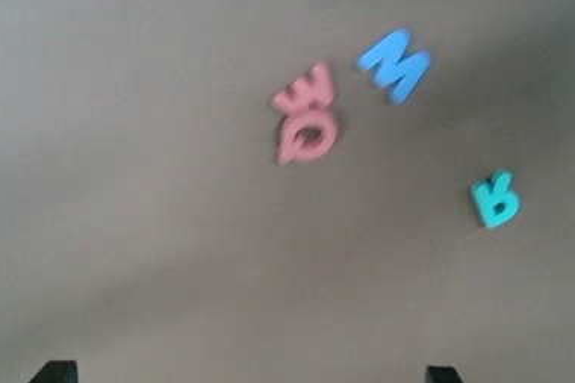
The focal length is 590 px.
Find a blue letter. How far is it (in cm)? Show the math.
Location: (386, 53)
Edges: (377, 43), (416, 82)
Size in the image = √((416 - 377)² + (82 - 43)²) = 55 px
Real size ≈ 3.4 cm
Depth = focal length · real size / size in the image = 590 · 3.4 / 55 = 36.5 cm
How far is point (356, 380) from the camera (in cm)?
42.8
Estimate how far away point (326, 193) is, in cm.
37.3
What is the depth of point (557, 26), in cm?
36.4
